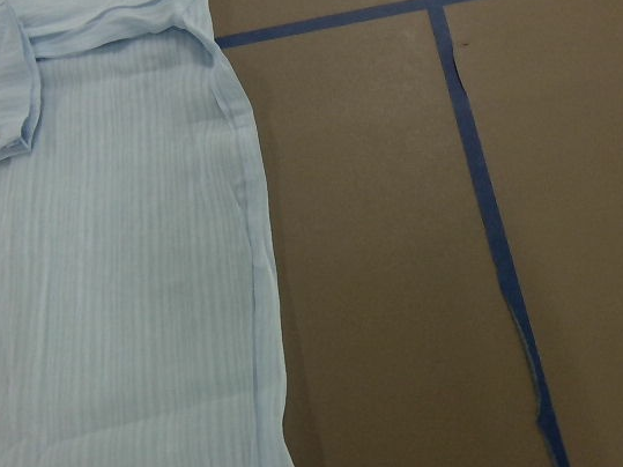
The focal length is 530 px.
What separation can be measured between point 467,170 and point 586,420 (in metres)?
0.137

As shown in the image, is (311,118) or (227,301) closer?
(227,301)

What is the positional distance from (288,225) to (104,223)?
109 mm

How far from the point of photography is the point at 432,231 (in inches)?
11.33

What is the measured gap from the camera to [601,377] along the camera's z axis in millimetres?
253

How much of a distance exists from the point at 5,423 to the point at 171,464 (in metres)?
0.095

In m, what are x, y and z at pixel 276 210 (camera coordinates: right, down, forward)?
(-0.020, -0.013, 0.303)

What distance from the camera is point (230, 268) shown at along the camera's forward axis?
29.3cm

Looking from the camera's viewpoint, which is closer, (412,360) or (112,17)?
(412,360)

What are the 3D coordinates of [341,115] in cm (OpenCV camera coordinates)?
(1.8, -7.1, 32.0)

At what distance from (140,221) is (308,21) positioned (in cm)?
16.7

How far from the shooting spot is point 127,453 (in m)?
0.264

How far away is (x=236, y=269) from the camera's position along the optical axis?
292 millimetres

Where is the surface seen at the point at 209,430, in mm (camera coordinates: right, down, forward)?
(-50, 97, 263)

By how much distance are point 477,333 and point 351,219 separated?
0.290ft

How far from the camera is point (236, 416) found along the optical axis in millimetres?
264

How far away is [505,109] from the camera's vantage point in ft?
1.011

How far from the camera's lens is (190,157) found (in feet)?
1.048

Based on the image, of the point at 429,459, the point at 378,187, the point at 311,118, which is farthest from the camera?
the point at 311,118

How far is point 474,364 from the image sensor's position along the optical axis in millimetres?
261

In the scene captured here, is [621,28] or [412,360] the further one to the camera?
[621,28]

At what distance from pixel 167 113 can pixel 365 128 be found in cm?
12.4

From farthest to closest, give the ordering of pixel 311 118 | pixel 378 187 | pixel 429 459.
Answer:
pixel 311 118 → pixel 378 187 → pixel 429 459
